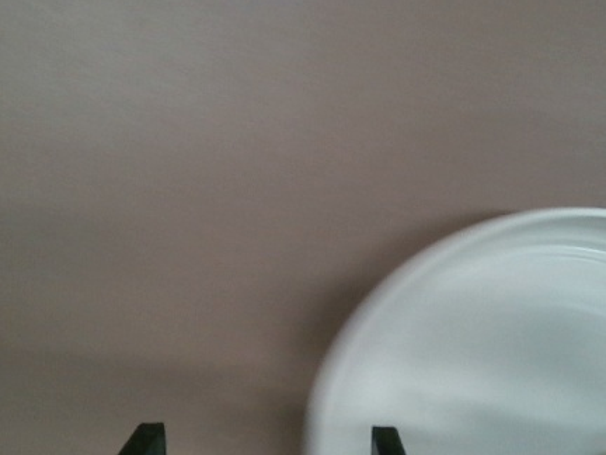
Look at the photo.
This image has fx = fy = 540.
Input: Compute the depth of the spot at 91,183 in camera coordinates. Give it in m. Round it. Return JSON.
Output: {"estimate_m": 0.24}
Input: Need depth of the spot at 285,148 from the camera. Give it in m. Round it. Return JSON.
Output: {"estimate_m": 0.23}
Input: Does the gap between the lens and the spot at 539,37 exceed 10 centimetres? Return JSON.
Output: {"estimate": true}
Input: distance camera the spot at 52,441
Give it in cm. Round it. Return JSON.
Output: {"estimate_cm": 25}
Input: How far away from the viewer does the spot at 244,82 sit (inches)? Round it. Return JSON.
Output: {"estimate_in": 9}
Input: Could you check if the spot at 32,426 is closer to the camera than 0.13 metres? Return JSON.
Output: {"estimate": false}
